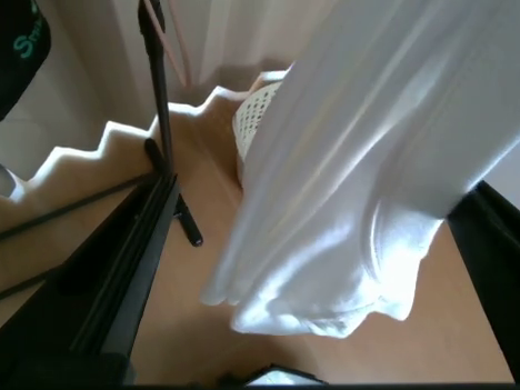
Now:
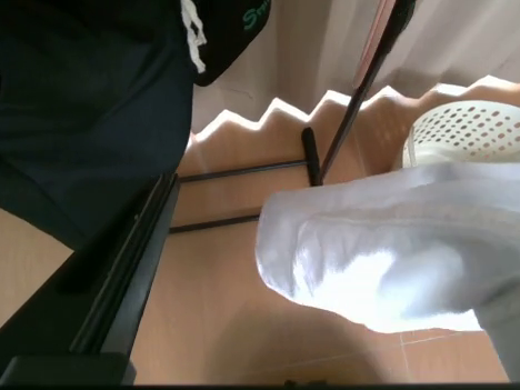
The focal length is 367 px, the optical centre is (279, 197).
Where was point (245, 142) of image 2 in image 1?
[88, 172]
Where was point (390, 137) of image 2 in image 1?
[229, 129]
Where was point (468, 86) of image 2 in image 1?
[287, 68]
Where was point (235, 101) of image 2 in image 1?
[61, 135]
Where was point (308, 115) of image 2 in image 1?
[147, 129]
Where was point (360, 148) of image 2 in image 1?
[205, 147]
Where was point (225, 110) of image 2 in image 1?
[55, 147]
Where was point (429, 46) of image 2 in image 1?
[236, 42]
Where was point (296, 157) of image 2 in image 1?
[144, 171]
